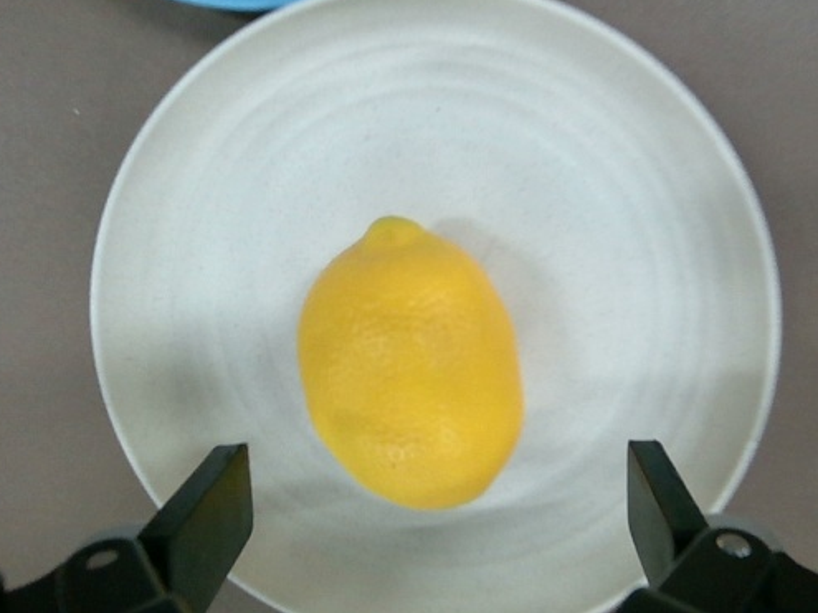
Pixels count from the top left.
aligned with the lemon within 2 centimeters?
no

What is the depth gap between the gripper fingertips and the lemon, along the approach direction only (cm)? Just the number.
1.0

